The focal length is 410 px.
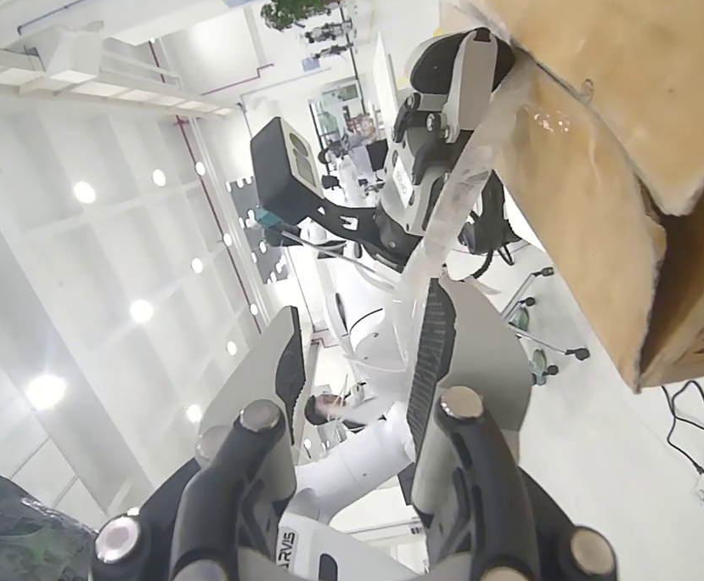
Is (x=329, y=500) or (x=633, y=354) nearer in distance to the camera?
(x=633, y=354)

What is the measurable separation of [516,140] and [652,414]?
1.650 m

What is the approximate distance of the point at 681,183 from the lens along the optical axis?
11.6 cm

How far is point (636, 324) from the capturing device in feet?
0.551

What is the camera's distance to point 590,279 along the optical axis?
204mm

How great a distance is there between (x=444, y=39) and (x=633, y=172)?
127 millimetres

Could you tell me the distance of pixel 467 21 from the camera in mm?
271

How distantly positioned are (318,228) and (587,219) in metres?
0.198

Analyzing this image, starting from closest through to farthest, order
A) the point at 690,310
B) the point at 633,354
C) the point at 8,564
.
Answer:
the point at 690,310 < the point at 633,354 < the point at 8,564

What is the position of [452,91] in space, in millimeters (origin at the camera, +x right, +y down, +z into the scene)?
(54, -110, 228)

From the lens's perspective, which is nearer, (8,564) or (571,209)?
(571,209)

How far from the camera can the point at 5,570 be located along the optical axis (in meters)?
0.361

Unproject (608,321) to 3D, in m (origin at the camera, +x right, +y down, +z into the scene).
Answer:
(0.126, 0.015, 0.195)

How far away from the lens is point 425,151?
9.64 inches

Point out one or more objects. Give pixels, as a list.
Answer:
- tape (447, 222)

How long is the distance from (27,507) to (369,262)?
1.538 feet

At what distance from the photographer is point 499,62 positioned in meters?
0.222

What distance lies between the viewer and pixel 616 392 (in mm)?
1662
